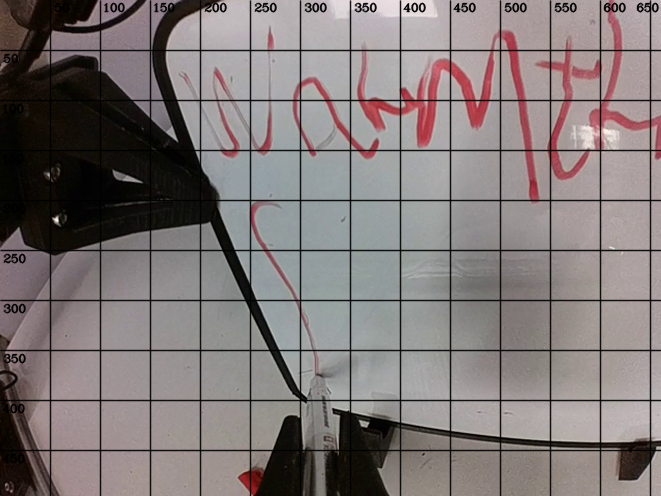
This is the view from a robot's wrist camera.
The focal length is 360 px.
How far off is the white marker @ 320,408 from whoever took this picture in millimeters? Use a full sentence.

The distance from the camera to the white marker @ 320,408 is 115 mm.

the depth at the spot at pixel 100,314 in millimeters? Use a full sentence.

From the viewpoint of this photo, the spot at pixel 100,314 is 343 mm away.

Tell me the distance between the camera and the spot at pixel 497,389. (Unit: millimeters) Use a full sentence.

Along the camera's viewing axis, the spot at pixel 497,389 is 133 mm out.

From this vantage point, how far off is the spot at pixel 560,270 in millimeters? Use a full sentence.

Seen from the camera, the spot at pixel 560,270 lies at a depth of 91 mm.

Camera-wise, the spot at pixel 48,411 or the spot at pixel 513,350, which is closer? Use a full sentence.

The spot at pixel 48,411 and the spot at pixel 513,350 differ in depth, and the closer of them is the spot at pixel 513,350.

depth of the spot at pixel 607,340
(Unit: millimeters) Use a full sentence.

The spot at pixel 607,340 sits 97 mm from the camera.

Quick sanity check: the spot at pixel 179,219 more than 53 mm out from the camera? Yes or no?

yes

